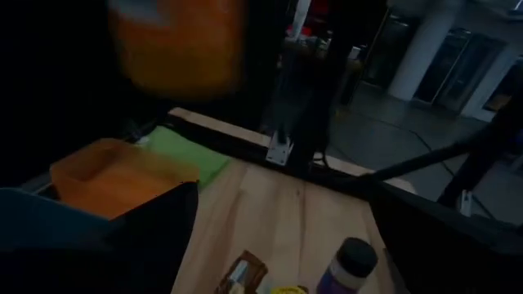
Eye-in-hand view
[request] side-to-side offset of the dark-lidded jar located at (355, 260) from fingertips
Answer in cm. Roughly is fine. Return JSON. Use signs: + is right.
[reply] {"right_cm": 10}
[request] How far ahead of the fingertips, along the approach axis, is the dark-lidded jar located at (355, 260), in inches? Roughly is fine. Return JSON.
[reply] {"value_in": 6}
